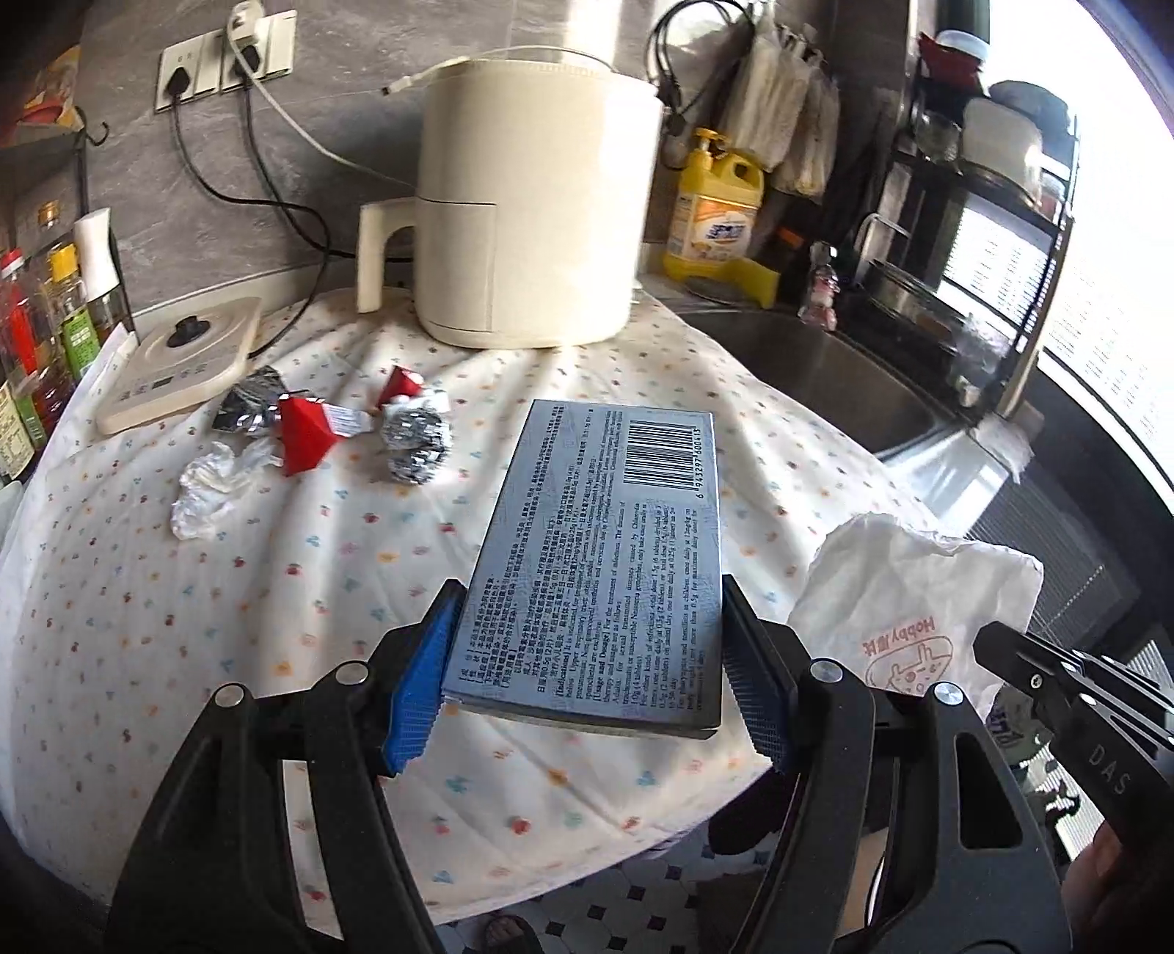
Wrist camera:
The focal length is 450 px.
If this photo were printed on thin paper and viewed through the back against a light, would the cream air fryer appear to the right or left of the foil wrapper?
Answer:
Left.
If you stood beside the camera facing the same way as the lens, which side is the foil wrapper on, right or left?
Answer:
Left.
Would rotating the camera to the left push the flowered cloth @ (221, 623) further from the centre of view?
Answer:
No.
